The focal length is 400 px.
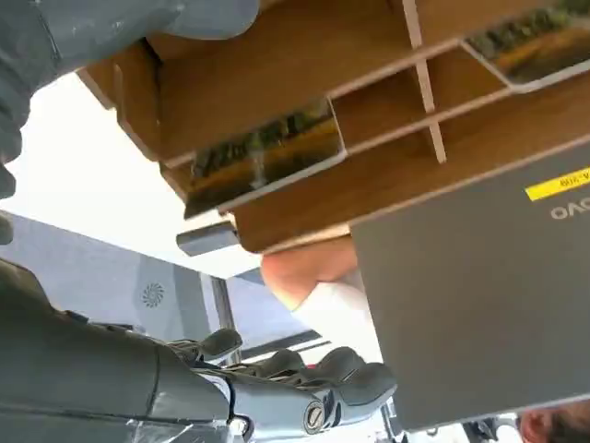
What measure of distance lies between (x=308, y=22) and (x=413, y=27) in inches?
1.77

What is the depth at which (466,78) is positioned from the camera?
5.99 inches

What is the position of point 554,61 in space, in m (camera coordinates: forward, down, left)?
(0.106, -0.042, -0.068)

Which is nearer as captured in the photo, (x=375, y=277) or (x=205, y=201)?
(x=205, y=201)

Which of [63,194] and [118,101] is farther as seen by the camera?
[63,194]

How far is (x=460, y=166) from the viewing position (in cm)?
16.7

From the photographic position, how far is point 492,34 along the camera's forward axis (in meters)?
0.13

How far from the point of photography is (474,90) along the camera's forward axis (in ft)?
0.49

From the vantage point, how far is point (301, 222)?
0.18 meters

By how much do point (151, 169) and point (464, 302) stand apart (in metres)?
0.27

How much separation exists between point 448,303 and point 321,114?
0.696 ft

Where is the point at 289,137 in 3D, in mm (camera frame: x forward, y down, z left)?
(133, -28, 2)

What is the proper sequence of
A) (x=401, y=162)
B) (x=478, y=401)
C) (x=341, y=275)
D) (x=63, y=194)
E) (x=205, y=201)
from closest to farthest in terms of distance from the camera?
(x=205, y=201) < (x=401, y=162) < (x=478, y=401) < (x=63, y=194) < (x=341, y=275)

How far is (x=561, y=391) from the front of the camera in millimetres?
238

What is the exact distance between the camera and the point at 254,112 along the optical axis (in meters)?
0.15

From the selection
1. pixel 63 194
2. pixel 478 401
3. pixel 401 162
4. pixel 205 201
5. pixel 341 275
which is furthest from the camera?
pixel 341 275

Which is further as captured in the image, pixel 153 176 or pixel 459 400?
pixel 153 176

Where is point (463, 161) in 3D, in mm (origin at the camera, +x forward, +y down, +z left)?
(167, -25, -70)

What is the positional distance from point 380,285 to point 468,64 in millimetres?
201

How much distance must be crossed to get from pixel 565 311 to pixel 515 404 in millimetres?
69

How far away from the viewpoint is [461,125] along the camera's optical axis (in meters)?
0.17

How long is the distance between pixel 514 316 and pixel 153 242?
1.262ft

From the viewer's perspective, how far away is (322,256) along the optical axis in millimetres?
602
